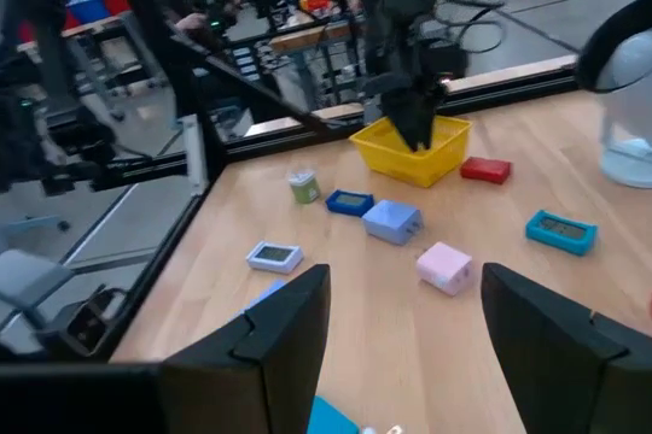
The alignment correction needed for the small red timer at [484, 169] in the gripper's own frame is 138 millimetres right and 72 millimetres down.
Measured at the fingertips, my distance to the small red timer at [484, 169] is 448 millimetres.
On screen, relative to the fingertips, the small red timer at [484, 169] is higher.
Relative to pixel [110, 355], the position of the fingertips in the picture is higher.
